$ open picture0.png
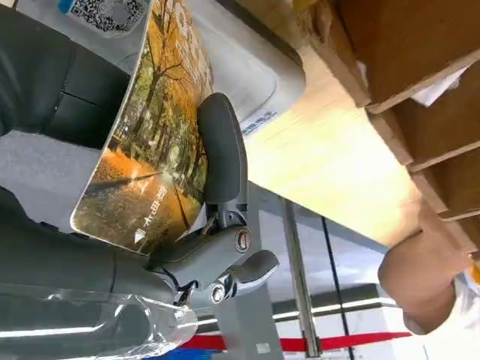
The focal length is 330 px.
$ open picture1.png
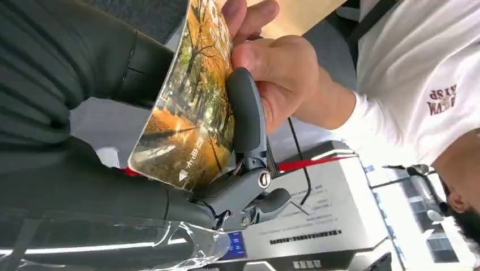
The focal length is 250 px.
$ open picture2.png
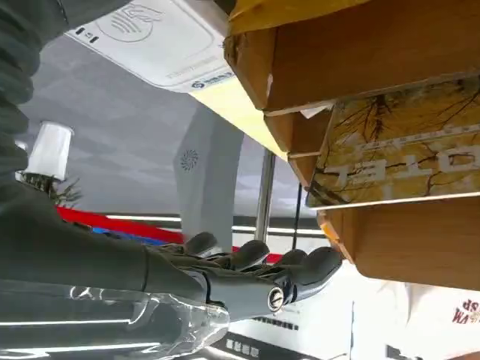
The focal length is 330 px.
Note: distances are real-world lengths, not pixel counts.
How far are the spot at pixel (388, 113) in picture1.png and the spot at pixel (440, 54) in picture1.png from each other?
18.2 centimeters
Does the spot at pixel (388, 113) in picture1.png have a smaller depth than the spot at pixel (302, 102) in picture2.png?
no
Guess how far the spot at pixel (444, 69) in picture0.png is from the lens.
8.9 centimeters
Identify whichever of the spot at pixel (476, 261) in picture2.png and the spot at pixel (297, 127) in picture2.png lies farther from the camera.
the spot at pixel (476, 261) in picture2.png
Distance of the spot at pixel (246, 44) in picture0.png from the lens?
14.3 centimeters
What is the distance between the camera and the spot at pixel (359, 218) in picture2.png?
22.8 centimeters
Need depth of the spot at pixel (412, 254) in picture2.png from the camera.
20.4 centimeters
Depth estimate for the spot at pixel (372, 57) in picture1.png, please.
68.6 centimeters
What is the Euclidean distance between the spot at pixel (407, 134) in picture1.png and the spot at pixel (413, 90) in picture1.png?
11.8 centimeters
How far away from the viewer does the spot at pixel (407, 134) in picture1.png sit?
67.3 centimeters
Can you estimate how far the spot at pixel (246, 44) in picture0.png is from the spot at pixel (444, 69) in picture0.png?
8.0 centimeters
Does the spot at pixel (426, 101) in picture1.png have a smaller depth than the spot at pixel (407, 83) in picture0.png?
no
